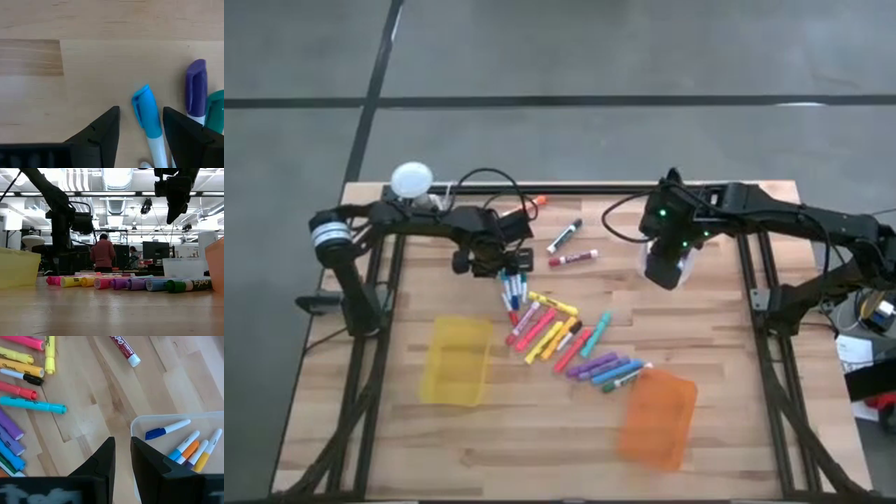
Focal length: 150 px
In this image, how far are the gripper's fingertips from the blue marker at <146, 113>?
10 millimetres

